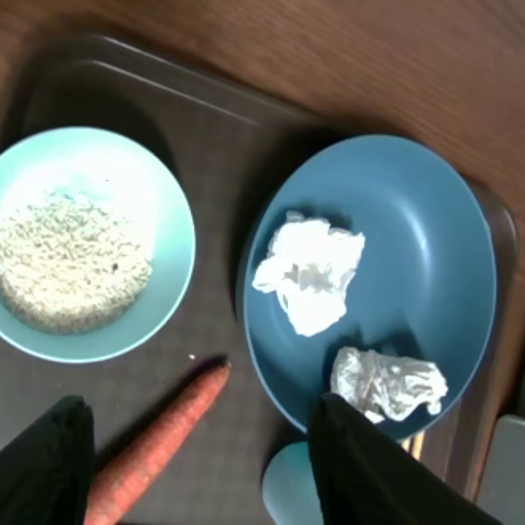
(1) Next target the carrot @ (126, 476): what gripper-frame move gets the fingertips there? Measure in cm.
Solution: 4.0 cm left / 18.1 cm down / 13.5 cm forward
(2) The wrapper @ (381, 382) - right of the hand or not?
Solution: Yes
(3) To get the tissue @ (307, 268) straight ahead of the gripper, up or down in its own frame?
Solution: Down
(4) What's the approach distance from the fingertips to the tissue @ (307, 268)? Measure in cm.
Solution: Roughly 22.0 cm
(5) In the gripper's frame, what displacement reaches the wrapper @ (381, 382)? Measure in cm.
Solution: 12.2 cm right / 16.3 cm down / 19.4 cm forward
